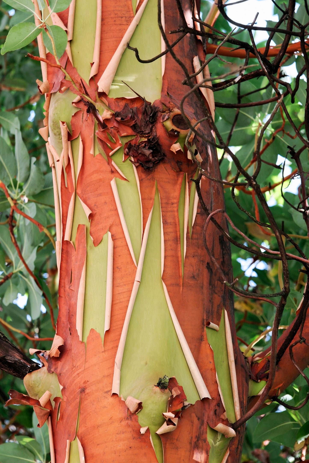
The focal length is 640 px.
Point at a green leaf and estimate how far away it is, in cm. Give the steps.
Position in the image: (21, 158)
Opposite edges: (18, 130), (24, 181)
Size in pixels = sqrt((24 - 18)^2 + (181 - 130)^2) = 51 px
Physical size: about 10.5 cm
Distance = focal length * physical size / size in pixels = 640 * 10.5 / 51 = 131.8 cm
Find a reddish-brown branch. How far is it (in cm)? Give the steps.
Position in the image: (27, 267)
Opposite edges: (10, 208), (55, 330)
Size in pixels = sqrt((55 - 10)^2 + (330 - 208)^2) = 130 px
Physical size: about 24.8 cm
Distance = focal length * physical size / size in pixels = 640 * 24.8 / 130 = 122.1 cm
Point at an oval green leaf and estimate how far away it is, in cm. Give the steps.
Position in the image: (277, 428)
Opposite edges: (254, 430), (299, 427)
Size in pixels = sqrt((299 - 254)^2 + (430 - 427)^2) = 45 px
Physical size: about 7.6 cm
Distance = focal length * physical size / size in pixels = 640 * 7.6 / 45 = 108.1 cm
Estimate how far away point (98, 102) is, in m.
0.853
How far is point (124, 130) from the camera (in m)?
0.837
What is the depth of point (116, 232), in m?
0.815
